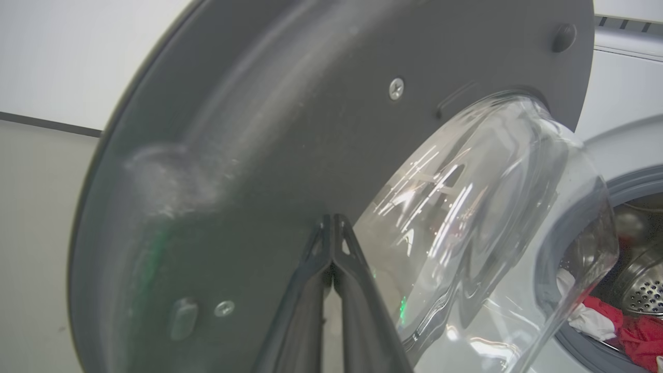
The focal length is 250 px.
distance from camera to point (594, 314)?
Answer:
Approximately 40.2 cm
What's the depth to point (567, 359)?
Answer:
Approximately 38.7 cm
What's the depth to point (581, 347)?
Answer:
Approximately 37.9 cm
